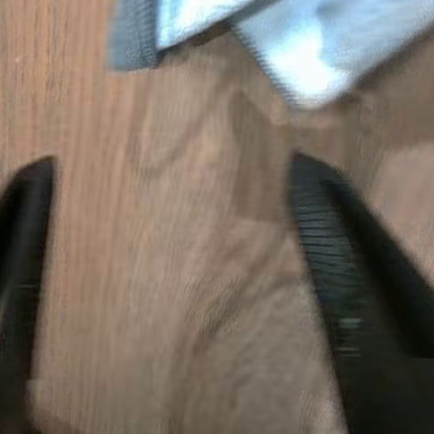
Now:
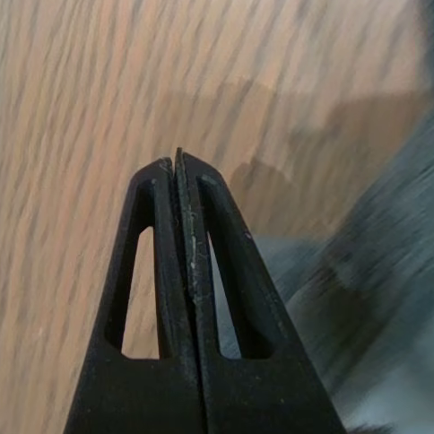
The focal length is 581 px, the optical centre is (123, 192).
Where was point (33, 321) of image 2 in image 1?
[12, 50]
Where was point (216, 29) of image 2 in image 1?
out of view
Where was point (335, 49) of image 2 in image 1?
out of view
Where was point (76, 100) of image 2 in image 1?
out of view
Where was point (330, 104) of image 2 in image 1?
out of view
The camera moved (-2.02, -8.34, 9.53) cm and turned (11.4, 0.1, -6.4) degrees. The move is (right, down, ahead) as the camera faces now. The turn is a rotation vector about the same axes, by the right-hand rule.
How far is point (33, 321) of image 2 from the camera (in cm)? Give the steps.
Match in image 1: (12, 50)
Lens distortion: small
With the camera's turn undone = (12, 50) rotated by (-11.4, -0.1, 6.4) degrees = (24, 157)
Parallax in y = 157 - 321 = -164 px
Pixels from centre = 157 - 192 = -35 px
Depth = (focal length * move down - pixels from centre * move ahead) / parallax = (581 * (-8.34) - (-35) * 9.53) / (-164) = (-4845.54 - (-333.55)) / (-164) = -4511.99 / (-164) = 27.5 cm
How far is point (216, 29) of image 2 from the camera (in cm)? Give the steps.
Match in image 1: out of view, so can't triangulate
Depth: about 20.0 cm
